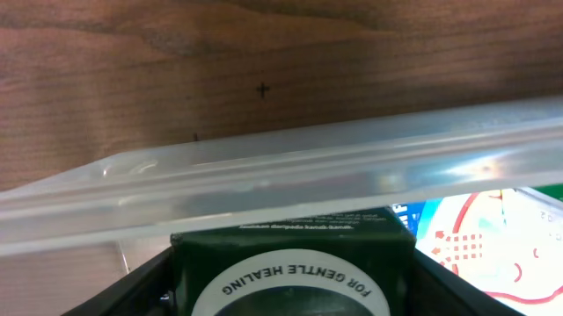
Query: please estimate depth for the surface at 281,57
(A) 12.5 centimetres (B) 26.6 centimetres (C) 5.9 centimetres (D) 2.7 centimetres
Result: (A) 12.5 centimetres
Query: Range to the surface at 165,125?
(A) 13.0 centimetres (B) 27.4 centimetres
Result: (A) 13.0 centimetres
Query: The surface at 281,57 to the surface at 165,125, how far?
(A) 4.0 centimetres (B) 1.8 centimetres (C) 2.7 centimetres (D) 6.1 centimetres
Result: (D) 6.1 centimetres
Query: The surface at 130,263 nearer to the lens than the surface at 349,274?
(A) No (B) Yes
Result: (A) No
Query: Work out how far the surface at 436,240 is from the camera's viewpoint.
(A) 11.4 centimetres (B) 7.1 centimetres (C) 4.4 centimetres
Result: (A) 11.4 centimetres
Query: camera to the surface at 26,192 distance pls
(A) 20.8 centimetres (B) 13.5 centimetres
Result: (B) 13.5 centimetres
